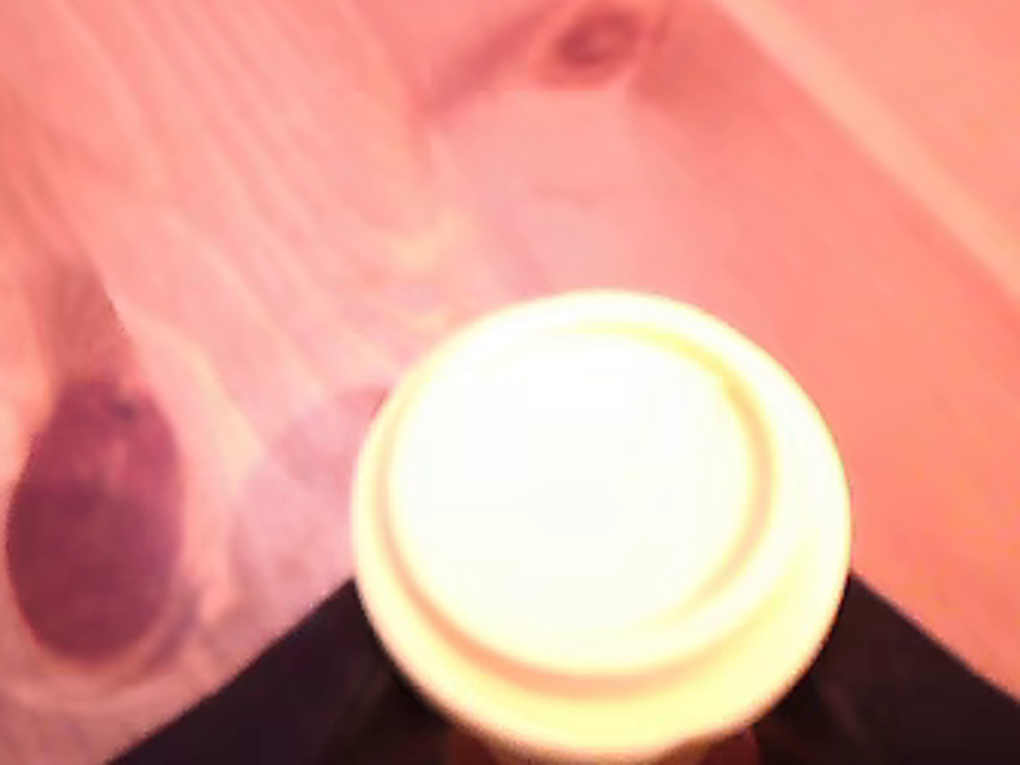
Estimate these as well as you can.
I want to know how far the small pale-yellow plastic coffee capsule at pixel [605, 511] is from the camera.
9.3cm
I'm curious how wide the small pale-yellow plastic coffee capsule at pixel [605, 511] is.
3.4cm
